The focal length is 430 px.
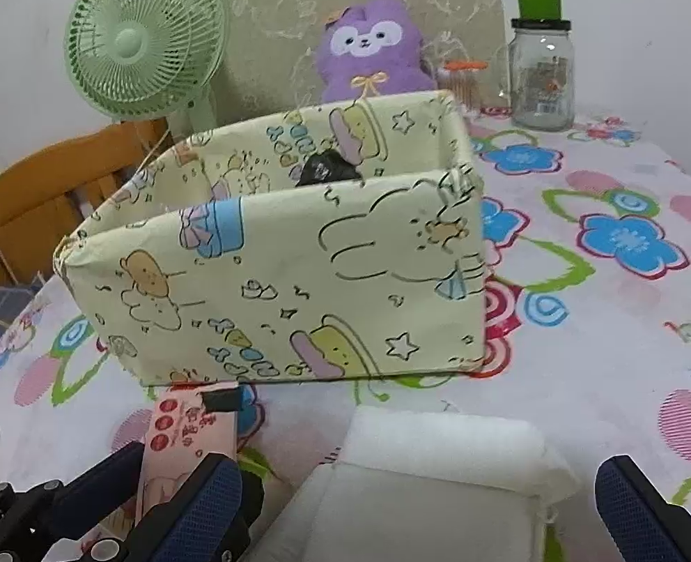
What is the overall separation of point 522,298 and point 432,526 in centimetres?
14.9

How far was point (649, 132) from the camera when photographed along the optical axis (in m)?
0.53

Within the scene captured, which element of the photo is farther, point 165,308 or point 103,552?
point 165,308

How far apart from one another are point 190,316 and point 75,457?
0.12 m

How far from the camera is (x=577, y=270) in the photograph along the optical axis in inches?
9.02

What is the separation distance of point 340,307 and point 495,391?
7.7 cm

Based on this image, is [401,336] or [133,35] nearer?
[401,336]

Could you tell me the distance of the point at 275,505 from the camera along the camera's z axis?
0.15m

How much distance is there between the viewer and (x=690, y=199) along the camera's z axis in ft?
0.91

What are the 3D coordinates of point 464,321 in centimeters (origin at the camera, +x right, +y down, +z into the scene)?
(4.7, 1.6, 16.5)

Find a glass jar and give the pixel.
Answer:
(540, 71)

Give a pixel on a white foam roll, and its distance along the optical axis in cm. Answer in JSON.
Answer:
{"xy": [421, 549], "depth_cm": 10.2}

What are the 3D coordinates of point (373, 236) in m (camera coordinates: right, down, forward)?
(0.009, -0.015, 0.148)

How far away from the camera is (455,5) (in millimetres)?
505

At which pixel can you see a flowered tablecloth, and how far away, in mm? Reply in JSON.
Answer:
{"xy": [664, 346], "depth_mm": 167}

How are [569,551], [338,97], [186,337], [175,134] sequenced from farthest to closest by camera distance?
[175,134] → [338,97] → [186,337] → [569,551]

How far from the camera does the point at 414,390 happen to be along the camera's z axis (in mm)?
187

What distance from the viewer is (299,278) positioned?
0.533ft

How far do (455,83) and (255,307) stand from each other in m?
0.45

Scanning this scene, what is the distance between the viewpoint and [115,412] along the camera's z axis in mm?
222
